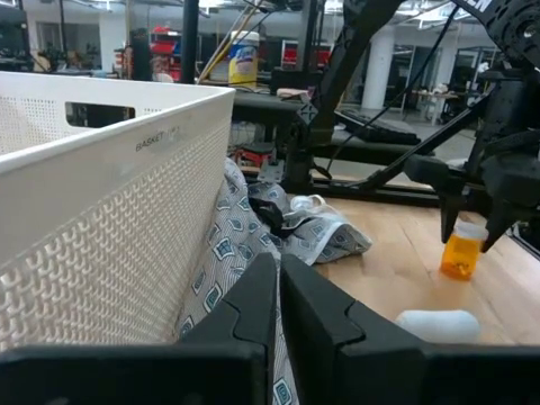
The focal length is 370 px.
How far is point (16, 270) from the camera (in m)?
0.078
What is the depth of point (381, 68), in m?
3.963
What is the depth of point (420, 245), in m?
0.561
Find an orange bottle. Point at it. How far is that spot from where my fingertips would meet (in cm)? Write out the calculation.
Where the fingertips would meet: at (278, 269), depth ≈ 11.0 cm
Orange bottle: at (462, 252), depth ≈ 47.0 cm
Forward = object depth - fingertip depth = 47.0 - 11.0 = 36.0 cm
Right of the fingertips ≈ 27.3 cm
Down from the fingertips ≈ 4.2 cm
Distance = √(forward² + right² + down²) = √(36.0² + 27.3² + 4.2²) = 45.4 cm
